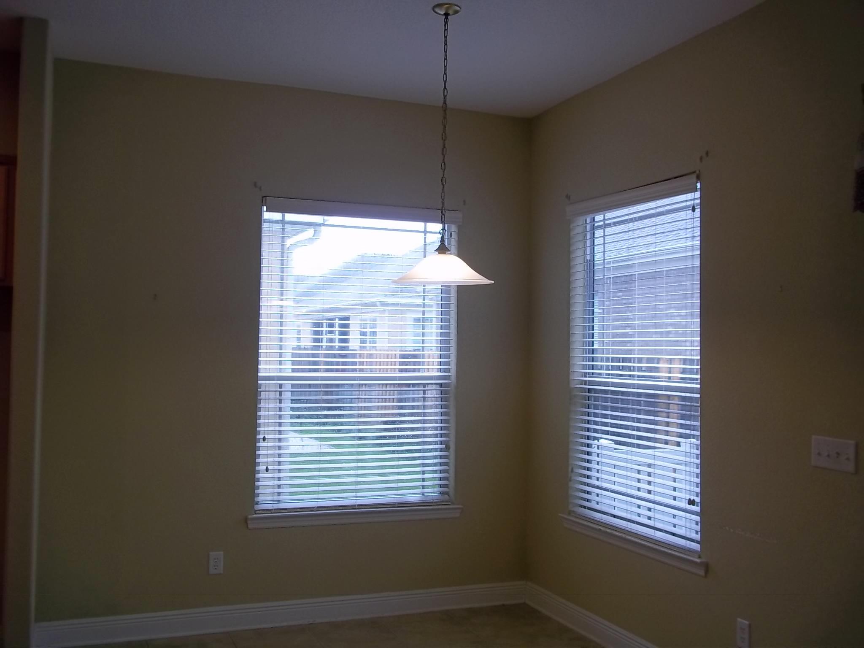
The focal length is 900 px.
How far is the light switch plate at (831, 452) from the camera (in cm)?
336.3
